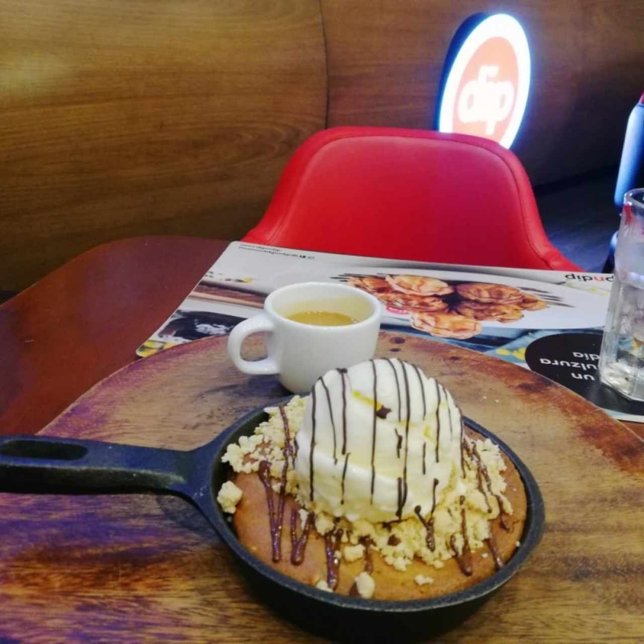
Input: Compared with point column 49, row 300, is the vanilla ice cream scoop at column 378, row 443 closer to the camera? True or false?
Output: True
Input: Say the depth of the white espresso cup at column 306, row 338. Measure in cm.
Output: About 51.4 cm
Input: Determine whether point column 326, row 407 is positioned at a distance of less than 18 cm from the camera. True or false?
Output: False
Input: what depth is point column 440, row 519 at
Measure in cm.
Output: About 41.8 cm
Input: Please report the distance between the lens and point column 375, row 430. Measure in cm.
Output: About 41.9 cm
